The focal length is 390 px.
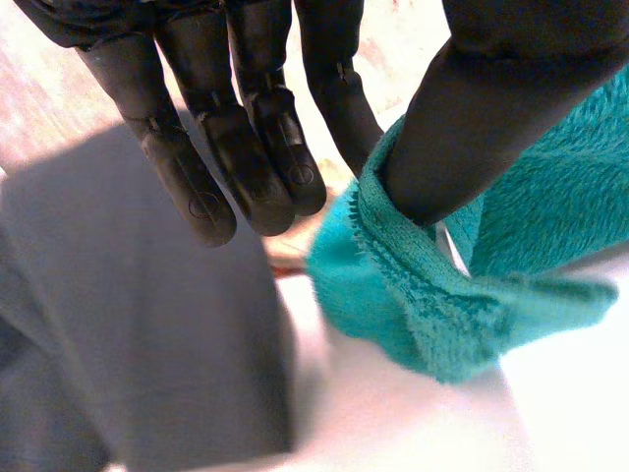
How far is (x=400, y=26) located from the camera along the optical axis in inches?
24.99

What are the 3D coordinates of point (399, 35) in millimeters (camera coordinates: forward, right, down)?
(640, 140, -340)

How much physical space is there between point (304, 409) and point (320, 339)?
46 mm

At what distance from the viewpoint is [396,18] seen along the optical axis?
0.63 meters

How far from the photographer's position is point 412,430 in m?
0.17

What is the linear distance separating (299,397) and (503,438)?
0.343 ft

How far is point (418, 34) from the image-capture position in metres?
0.65

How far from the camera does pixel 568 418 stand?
0.487 ft

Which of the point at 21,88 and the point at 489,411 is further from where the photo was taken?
the point at 21,88

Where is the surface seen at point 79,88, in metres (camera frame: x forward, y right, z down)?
(0.578, -0.357, -0.229)

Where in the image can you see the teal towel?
(422, 305)

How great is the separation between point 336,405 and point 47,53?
64.2 cm

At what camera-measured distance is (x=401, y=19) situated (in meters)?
0.63

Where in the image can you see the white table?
(550, 392)

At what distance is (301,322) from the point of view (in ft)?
0.86

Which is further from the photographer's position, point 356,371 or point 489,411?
point 356,371

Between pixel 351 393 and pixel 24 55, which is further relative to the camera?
pixel 24 55

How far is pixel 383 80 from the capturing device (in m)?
0.66
